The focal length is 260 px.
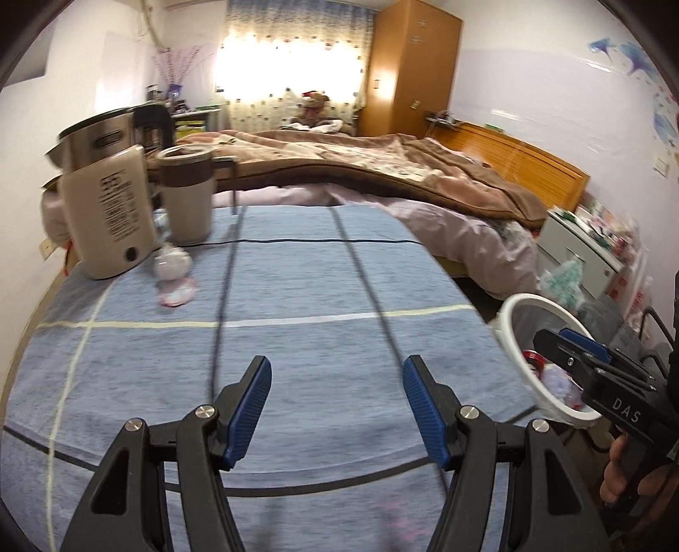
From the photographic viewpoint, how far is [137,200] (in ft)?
0.836

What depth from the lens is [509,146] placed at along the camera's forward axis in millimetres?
1186

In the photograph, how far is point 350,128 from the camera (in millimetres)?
2265

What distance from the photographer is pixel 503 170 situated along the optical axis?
1.266 metres

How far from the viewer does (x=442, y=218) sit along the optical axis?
26.52 inches

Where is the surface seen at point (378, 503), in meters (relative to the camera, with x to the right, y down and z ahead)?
(0.028, 0.141, 0.131)

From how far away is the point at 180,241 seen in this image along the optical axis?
0.333 meters

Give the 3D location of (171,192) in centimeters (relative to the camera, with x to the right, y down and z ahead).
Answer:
(-21.6, -13.2, 27.5)

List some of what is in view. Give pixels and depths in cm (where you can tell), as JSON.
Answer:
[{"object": "blue cloth-covered table", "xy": [297, 306], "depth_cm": 26.4}, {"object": "beige electric kettle", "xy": [106, 208]}, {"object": "bed", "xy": [382, 170]}, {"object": "white nightstand", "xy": [582, 251]}, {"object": "beige mug", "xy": [187, 195], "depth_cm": 28.8}]

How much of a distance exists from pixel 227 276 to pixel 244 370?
0.130 metres

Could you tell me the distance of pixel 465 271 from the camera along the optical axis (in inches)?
32.52

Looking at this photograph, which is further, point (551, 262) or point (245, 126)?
point (245, 126)

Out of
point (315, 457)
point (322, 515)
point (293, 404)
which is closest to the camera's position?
point (322, 515)

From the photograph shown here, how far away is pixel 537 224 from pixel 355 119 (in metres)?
2.151

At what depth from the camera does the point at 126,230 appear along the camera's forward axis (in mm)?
252

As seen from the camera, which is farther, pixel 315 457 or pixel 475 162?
pixel 475 162

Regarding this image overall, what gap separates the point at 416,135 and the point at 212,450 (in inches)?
93.37

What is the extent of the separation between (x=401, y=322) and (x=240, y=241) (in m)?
0.240
